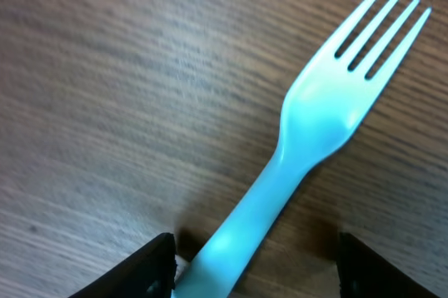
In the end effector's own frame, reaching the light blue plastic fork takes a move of 2.6 centimeters to the right, 4.9 centimeters up and 2.0 centimeters forward.
